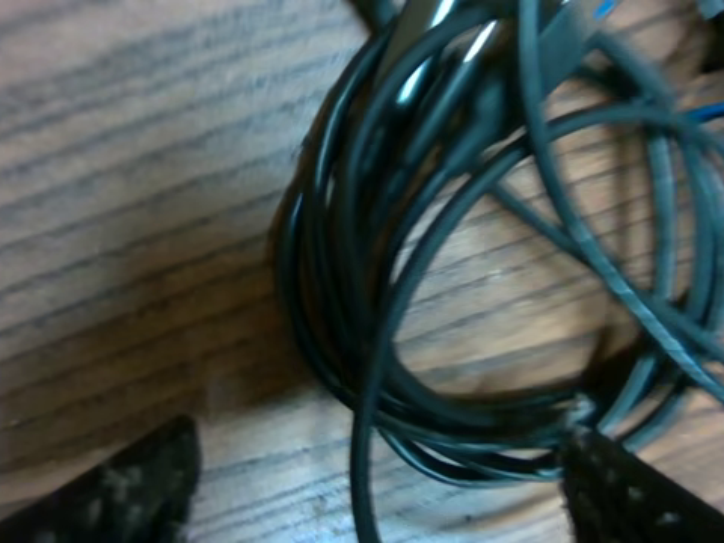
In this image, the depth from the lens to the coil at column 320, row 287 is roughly 0.105 metres.
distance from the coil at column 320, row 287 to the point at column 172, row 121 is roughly 0.047 metres
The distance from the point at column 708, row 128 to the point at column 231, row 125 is 0.123 metres.
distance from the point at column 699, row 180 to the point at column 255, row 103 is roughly 0.112 metres
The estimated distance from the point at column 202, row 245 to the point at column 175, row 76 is 0.036 metres.
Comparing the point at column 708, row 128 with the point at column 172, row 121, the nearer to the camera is the point at column 172, row 121.
